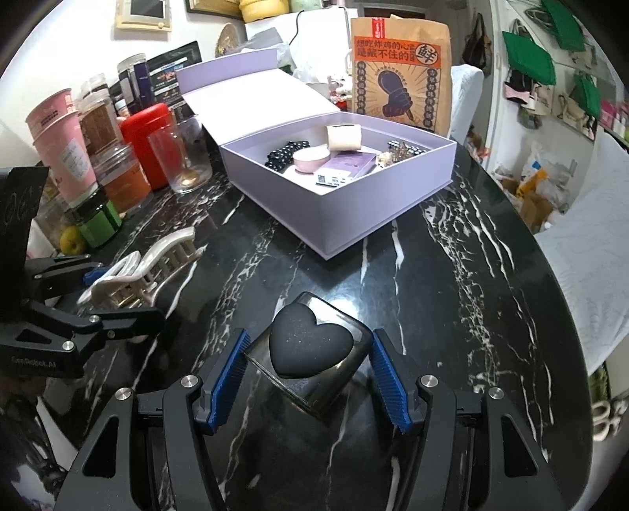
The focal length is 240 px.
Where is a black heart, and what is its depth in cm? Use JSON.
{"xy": [304, 348], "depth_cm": 9.0}
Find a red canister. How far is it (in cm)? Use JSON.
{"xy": [153, 118], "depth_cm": 28.3}
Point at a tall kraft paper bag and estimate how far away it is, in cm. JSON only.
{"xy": [416, 80], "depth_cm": 24.7}
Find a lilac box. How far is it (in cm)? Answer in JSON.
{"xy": [330, 219], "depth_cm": 17.7}
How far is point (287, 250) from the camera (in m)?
0.209
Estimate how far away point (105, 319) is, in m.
0.101
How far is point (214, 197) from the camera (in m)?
0.300
